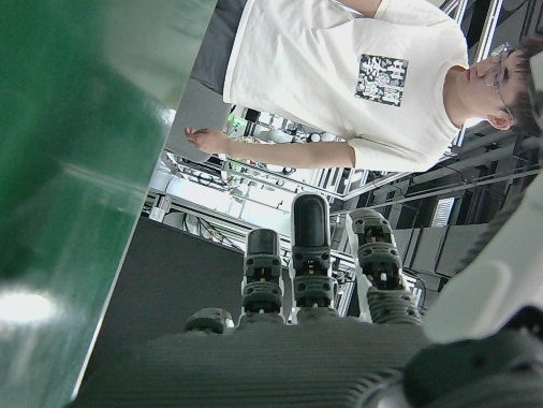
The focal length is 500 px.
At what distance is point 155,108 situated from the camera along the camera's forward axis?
20.6 cm

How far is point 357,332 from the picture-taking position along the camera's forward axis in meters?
0.090

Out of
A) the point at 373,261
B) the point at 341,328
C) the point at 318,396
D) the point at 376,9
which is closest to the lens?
the point at 318,396

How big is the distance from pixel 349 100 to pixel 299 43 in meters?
0.166

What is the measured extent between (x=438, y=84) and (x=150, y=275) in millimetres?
835

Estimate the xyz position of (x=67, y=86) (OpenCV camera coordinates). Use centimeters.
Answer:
(-4.3, -2.5, 10.6)

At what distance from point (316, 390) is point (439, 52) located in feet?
3.790

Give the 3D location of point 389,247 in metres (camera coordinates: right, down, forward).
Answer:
(0.043, 0.016, 0.183)

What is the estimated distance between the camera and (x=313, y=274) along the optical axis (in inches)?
8.63

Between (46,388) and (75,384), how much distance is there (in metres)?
0.061

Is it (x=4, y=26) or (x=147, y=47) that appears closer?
(x=4, y=26)

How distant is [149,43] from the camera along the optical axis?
15.7 cm

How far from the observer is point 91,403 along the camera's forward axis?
0.237ft

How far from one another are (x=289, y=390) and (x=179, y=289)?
0.511 metres

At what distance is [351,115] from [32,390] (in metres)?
1.049

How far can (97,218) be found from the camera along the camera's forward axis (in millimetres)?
170

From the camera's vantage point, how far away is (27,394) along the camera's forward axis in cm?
15.5

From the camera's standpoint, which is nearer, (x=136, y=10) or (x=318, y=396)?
(x=318, y=396)

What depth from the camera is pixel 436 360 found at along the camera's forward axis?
0.235 feet

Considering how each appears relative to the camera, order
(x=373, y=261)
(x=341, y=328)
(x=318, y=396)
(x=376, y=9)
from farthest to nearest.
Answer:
(x=376, y=9), (x=373, y=261), (x=341, y=328), (x=318, y=396)

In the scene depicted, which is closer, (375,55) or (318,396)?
(318,396)

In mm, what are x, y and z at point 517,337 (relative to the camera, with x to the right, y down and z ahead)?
(33, 18, 67)

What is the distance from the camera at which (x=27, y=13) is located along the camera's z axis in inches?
3.16
